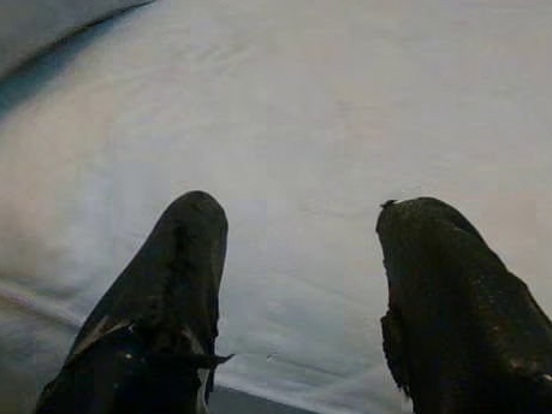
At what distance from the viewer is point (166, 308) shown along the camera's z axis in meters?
0.067

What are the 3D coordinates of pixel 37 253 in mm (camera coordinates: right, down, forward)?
(-194, 37, 396)

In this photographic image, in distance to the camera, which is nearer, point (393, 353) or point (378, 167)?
point (393, 353)

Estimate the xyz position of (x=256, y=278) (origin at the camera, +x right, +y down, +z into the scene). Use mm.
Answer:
(-14, 49, 340)

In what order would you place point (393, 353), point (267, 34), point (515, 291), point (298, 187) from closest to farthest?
point (515, 291), point (393, 353), point (298, 187), point (267, 34)

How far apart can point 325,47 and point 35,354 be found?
16.11 inches

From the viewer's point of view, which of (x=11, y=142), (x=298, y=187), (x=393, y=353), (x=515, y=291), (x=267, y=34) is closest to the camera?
(x=515, y=291)

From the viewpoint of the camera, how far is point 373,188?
14.40 inches

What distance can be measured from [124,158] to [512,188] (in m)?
0.306

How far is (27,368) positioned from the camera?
1.552ft

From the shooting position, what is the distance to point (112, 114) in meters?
0.450

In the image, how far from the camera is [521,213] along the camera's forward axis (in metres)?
0.337

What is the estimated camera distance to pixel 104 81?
49.0cm

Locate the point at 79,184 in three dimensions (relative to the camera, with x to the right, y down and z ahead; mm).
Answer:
(-165, -19, 405)

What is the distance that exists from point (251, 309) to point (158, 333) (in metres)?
0.278

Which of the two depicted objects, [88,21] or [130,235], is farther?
[88,21]

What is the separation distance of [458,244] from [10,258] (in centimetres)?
41.1

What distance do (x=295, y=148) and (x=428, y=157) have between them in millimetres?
106

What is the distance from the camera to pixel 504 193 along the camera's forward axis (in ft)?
1.151

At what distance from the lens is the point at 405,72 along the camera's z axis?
464mm

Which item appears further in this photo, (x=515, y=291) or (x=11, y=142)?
(x=11, y=142)

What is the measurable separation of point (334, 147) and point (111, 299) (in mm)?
343

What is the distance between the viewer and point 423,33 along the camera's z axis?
1.682 ft
